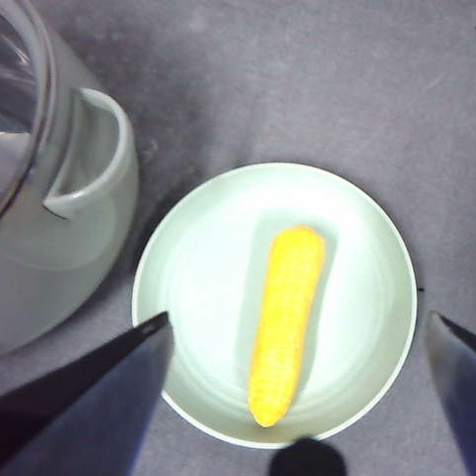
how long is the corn 0.136m.
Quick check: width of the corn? 0.031m.
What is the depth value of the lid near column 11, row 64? 0.335m.
